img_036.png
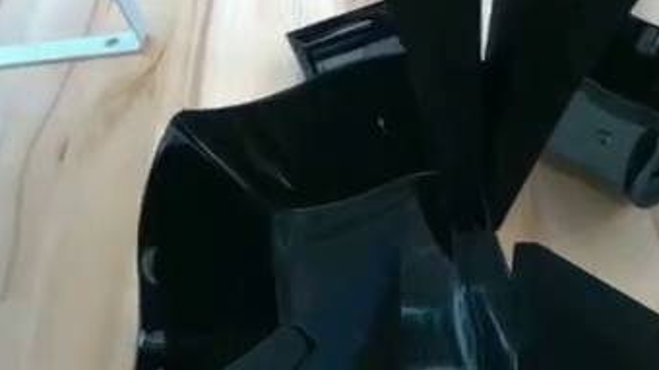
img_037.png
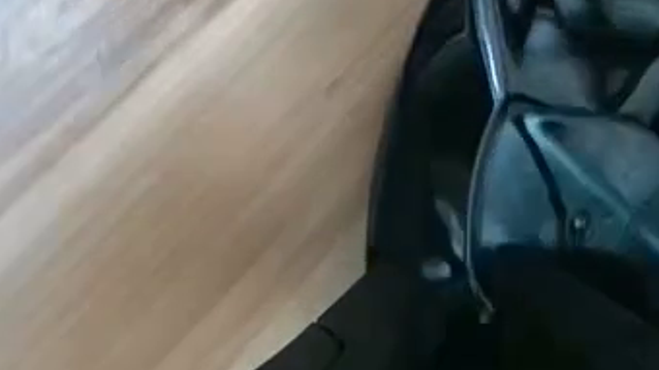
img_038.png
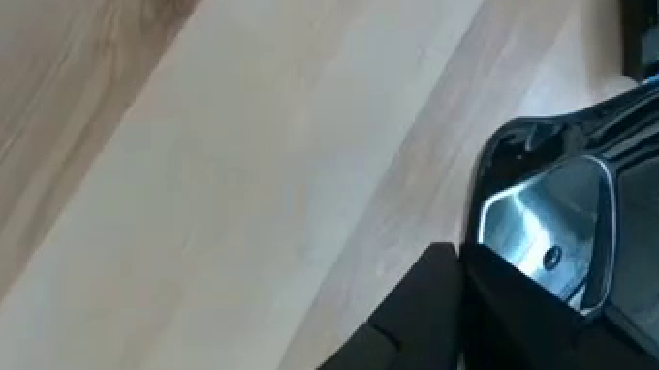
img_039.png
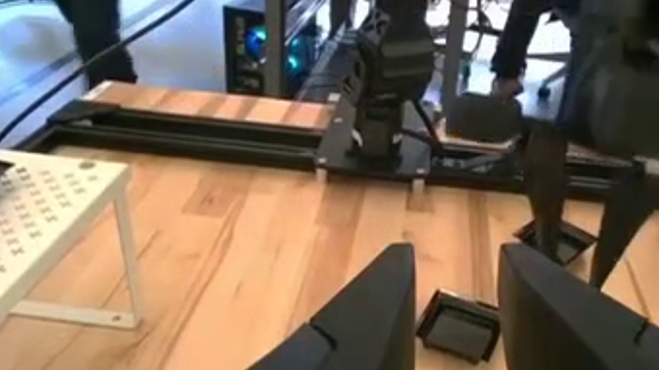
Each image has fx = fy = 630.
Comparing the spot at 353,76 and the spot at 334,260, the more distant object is the spot at 353,76.
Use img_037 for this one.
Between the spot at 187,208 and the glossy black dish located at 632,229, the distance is 7.4 cm.
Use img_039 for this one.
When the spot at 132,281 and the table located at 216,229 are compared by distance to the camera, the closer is the spot at 132,281.
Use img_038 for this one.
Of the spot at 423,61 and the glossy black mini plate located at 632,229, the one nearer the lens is the glossy black mini plate located at 632,229.
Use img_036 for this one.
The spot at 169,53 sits 34.9 cm from the camera.
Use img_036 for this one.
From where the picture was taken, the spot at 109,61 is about 35.4 cm away.
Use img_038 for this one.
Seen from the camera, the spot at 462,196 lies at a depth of 25.1 cm.
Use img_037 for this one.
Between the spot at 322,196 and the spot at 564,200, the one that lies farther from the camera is the spot at 322,196.
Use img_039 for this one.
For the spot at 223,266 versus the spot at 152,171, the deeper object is the spot at 152,171.
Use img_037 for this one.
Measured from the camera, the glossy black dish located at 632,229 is 9.7 cm away.
